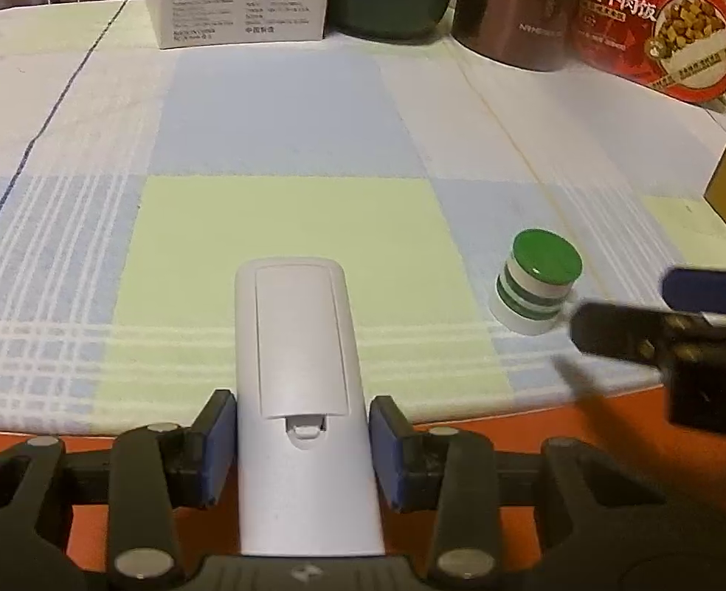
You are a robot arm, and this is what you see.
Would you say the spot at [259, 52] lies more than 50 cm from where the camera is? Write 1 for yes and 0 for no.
0
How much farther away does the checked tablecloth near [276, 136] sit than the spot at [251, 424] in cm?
Estimated 15 cm.
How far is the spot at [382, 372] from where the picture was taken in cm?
Close to 20 cm.
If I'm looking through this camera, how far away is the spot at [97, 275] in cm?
About 20 cm.
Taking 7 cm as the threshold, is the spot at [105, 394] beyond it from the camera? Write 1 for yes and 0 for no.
1
